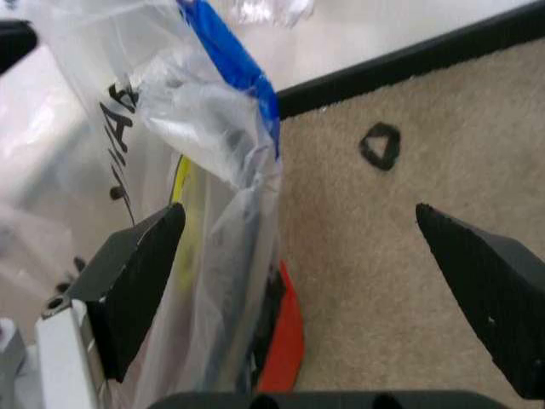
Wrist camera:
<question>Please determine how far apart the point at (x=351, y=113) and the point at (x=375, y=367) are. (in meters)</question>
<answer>0.303</answer>
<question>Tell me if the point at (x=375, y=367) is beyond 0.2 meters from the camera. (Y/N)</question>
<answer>Y</answer>
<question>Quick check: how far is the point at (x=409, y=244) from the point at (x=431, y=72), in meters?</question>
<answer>0.230</answer>
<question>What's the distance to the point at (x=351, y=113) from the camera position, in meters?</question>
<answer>0.479</answer>
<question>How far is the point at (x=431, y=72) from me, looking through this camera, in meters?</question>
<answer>0.454</answer>
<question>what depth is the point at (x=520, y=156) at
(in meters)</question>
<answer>0.370</answer>
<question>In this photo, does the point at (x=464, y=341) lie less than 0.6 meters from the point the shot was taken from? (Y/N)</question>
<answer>Y</answer>
